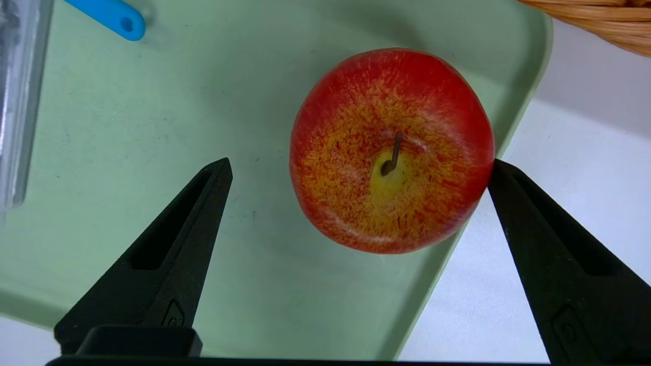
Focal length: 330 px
The 3D distance between the tray at (179, 99) and the round red-and-yellow apple at (394, 95) comes to 122 millimeters.
The width of the round red-and-yellow apple at (394, 95) is 67 millimeters.
The camera is separated from the tray at (179, 99) by 170 millimeters.
The camera is separated from the round red-and-yellow apple at (394, 95) by 98 millimeters.
